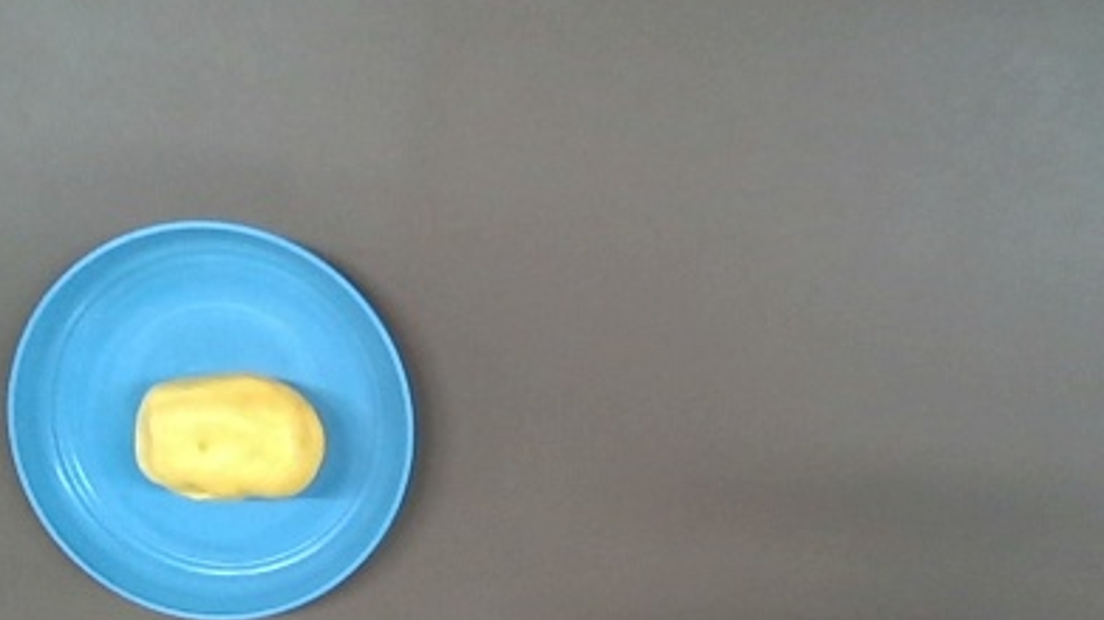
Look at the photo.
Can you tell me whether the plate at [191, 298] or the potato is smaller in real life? The potato
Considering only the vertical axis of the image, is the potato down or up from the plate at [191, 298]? Down
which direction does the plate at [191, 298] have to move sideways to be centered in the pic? Right
